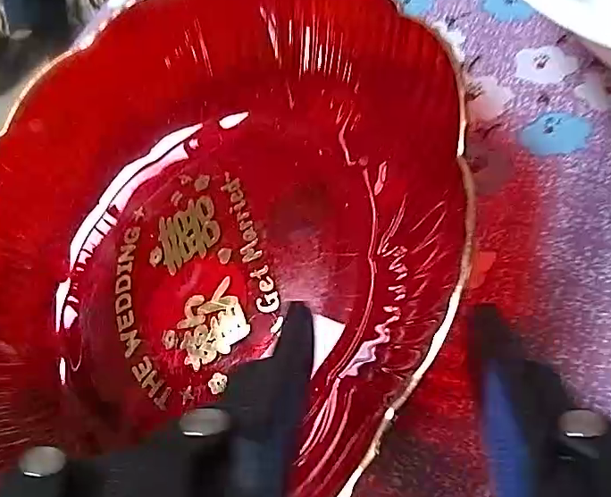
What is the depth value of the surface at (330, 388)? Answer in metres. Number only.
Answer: 0.140
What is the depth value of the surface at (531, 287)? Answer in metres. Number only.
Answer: 0.130
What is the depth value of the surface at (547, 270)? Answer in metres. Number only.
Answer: 0.130
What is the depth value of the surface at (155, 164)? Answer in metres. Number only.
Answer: 0.211
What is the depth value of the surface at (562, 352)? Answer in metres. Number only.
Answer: 0.120
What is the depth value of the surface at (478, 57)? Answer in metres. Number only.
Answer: 0.170
